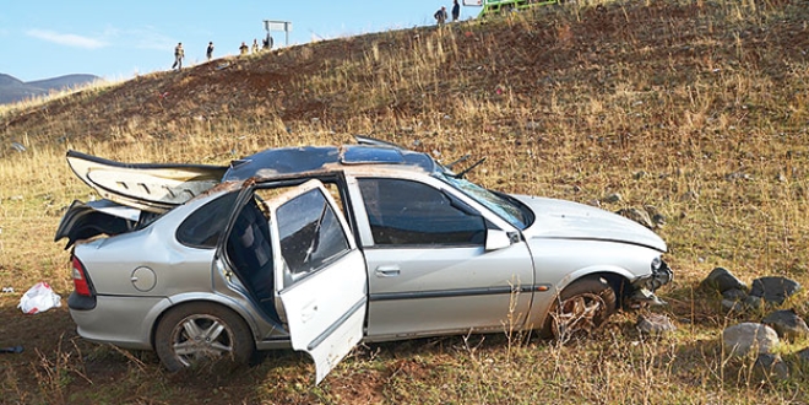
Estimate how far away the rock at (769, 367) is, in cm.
355.3
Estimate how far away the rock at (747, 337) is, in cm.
384.4
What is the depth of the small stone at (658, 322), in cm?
423.0
